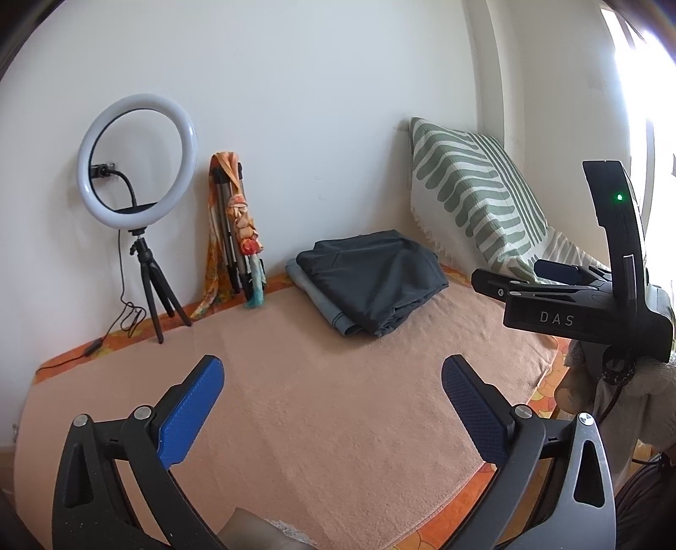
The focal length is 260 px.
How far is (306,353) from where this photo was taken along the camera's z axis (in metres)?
0.421

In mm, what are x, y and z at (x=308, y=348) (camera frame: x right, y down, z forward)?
(-43, 115, 432)

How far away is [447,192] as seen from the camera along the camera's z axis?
2.210 feet

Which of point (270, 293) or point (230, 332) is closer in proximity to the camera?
point (230, 332)

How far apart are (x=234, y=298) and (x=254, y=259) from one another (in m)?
0.127

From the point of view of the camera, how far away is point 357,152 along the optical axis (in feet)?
2.191

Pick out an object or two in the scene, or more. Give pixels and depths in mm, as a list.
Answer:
- peach blanket (317, 401): 333 mm
- green-striped cushion (469, 186): 620 mm
- orange scarf (243, 230): 481 mm
- small tripod (145, 257): 400 mm
- lighter grey-blue folded garment (327, 306): 488 mm

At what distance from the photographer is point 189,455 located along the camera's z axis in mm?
242

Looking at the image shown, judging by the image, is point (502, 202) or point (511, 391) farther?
point (502, 202)

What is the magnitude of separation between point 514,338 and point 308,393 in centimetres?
39.1

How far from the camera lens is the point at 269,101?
0.484 m

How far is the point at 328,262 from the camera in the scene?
0.556m

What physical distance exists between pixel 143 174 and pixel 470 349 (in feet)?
2.366

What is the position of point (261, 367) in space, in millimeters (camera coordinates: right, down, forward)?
(-116, 140, 392)

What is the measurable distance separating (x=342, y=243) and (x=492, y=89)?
3.507 ft

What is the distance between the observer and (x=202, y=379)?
0.087 metres

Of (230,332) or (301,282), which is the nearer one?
(230,332)

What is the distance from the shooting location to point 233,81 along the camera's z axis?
41.7 cm
